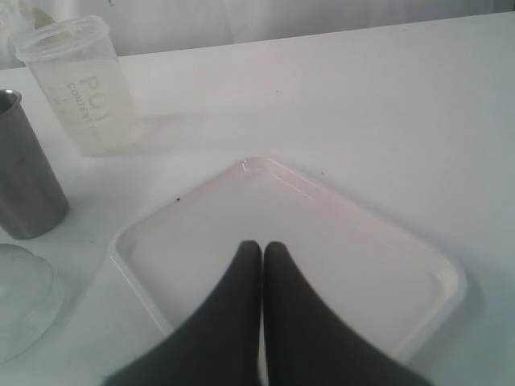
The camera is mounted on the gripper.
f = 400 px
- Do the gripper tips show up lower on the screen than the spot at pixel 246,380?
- No
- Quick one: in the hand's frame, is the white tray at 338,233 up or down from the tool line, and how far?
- Down 0.086 m
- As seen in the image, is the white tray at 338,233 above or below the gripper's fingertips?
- Above
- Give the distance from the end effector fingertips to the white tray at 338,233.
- Around 0.220 m
